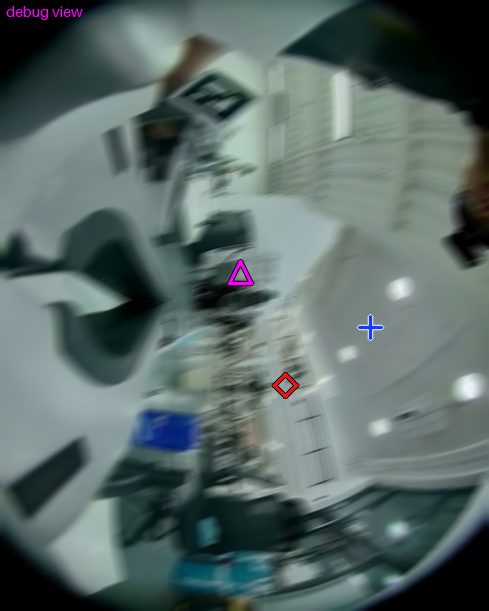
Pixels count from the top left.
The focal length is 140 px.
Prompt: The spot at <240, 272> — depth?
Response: It's 3.60 m away.

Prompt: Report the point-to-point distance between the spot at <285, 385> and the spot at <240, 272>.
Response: I'd say 4.13 m.

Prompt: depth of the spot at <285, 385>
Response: 4.62 m, roughly.

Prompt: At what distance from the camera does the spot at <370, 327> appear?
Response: Its depth is about 3.78 m.

